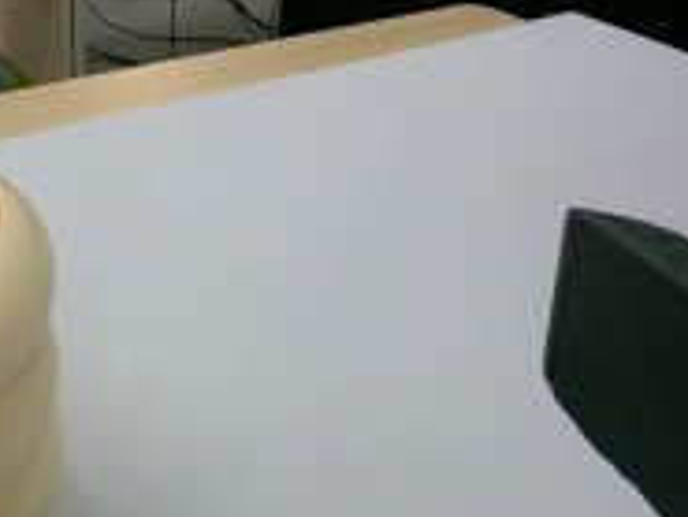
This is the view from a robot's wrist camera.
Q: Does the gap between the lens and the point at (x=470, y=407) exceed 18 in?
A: No
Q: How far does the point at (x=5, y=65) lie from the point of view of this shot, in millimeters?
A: 1899 mm
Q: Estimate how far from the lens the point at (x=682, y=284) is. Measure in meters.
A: 0.088 m
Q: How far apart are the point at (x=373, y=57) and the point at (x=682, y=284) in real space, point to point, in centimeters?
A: 56.7 cm
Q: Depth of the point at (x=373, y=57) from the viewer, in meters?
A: 0.632 m
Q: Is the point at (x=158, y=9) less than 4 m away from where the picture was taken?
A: Yes
